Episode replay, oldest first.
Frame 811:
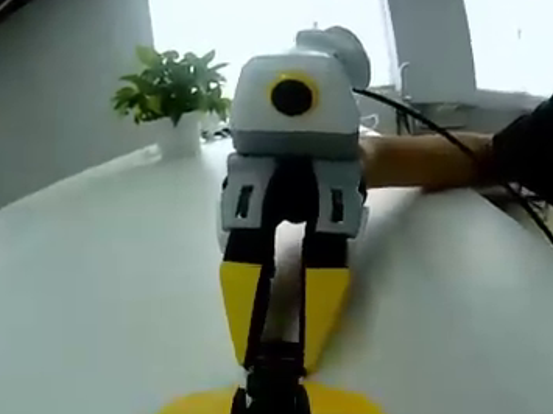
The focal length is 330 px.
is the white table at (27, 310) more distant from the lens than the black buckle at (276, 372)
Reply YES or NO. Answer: YES
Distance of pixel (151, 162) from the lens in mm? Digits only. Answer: 934
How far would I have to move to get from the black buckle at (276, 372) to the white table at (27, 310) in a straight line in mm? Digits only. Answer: 218
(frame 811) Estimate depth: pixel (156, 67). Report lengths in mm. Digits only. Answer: 897
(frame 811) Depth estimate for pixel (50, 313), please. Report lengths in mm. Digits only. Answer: 198
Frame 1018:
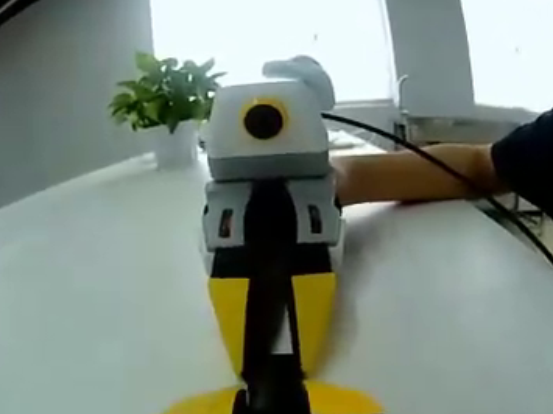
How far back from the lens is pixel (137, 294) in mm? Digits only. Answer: 216
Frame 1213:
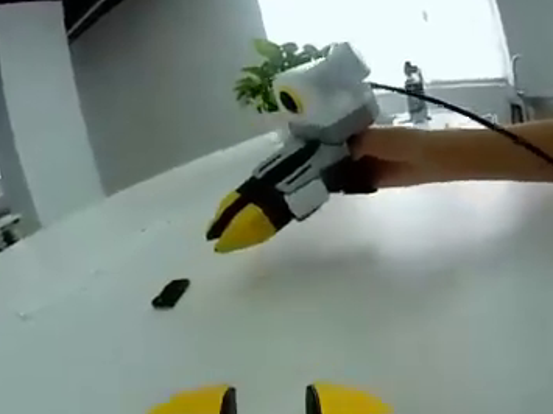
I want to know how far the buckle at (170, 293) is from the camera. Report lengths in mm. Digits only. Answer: 276
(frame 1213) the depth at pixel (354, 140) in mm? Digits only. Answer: 269
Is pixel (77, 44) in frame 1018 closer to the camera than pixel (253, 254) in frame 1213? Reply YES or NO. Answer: NO
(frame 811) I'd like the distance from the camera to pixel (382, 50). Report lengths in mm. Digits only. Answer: 2147
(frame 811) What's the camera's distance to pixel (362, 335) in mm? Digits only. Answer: 154
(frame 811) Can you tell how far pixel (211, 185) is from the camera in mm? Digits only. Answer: 511
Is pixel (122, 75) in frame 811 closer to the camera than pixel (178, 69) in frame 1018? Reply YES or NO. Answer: NO
